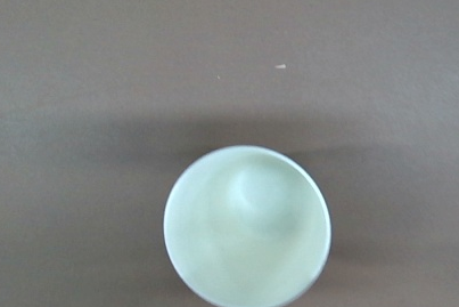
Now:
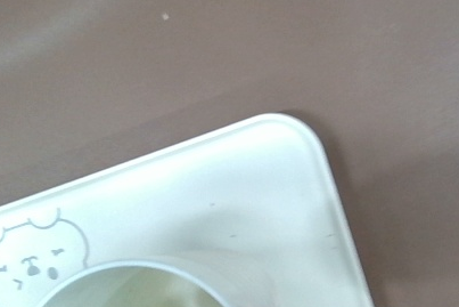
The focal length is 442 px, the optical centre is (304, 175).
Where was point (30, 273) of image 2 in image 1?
out of view
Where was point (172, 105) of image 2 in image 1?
out of view
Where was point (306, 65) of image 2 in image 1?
out of view
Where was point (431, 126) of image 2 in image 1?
out of view
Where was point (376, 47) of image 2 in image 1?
out of view
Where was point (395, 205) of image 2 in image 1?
out of view
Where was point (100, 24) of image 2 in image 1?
out of view
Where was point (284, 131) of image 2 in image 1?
out of view
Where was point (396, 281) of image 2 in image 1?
out of view
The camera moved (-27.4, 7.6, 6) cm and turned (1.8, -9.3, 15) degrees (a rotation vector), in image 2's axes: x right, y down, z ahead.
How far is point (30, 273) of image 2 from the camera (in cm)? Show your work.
Same point in image 1: out of view, so can't triangulate
Depth by eye ≈ 32.7 cm
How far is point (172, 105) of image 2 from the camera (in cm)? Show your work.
Same point in image 1: out of view, so can't triangulate
Depth by eye ≈ 29.2 cm
